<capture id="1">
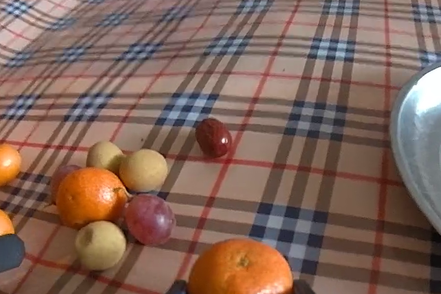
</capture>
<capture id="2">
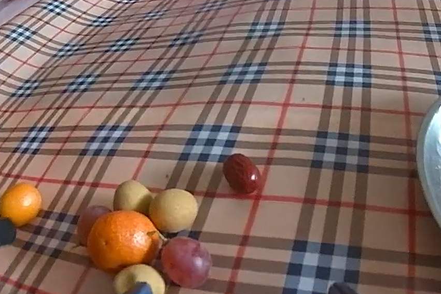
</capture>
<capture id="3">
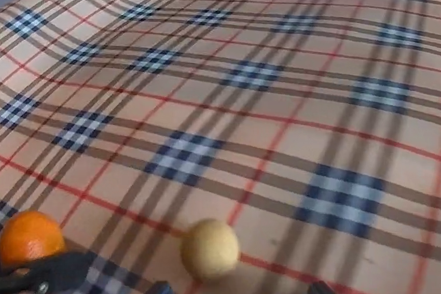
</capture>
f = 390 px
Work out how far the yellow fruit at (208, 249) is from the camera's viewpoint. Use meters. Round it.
0.17 meters
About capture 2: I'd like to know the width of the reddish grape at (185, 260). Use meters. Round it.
0.03 meters
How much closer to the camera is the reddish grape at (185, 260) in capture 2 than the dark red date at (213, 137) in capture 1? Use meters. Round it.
0.04 meters
